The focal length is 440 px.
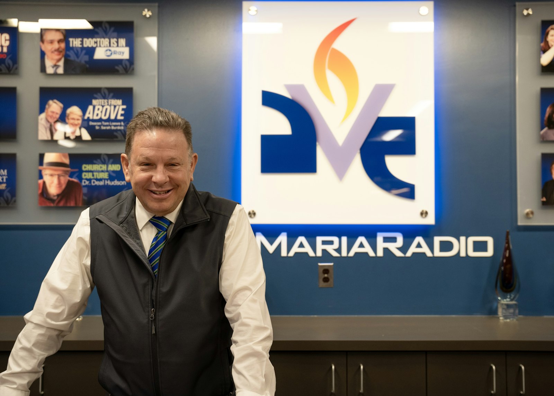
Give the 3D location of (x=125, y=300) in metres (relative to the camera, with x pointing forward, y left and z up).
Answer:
(1.46, 0.50, -0.34)

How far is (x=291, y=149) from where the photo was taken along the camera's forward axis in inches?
98.6

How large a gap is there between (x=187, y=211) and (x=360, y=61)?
1.51 metres

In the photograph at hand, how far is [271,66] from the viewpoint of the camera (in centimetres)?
252

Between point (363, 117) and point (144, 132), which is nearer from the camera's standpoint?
point (144, 132)

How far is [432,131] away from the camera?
2.49 meters

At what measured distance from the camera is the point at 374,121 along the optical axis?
8.20ft

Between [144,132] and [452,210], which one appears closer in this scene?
[144,132]

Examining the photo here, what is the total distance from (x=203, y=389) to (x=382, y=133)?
1.67 m

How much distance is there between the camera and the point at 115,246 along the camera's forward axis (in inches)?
59.2

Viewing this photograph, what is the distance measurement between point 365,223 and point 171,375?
1.42 m

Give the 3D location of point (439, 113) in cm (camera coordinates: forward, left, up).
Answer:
(253, -94, 49)

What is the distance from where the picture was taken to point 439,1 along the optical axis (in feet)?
8.38

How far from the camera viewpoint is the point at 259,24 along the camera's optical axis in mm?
2527

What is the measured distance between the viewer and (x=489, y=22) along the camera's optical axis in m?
2.55

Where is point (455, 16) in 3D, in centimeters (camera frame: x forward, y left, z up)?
(255, -104, 105)

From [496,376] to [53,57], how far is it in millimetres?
2854

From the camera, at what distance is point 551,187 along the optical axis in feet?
8.15

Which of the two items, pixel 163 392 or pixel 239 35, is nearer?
pixel 163 392

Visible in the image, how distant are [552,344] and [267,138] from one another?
171cm

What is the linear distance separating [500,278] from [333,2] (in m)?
1.81
